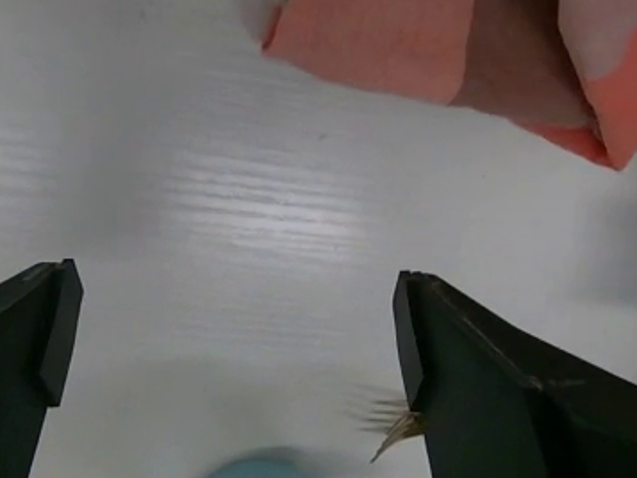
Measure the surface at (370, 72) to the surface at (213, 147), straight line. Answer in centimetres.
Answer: 5.7 cm
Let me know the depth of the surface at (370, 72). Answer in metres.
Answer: 0.222 m
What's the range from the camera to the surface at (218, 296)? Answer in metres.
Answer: 0.270 m
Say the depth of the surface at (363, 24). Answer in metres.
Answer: 0.212 m
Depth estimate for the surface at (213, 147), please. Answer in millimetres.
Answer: 232 mm
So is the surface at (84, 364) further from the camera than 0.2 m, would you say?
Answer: yes
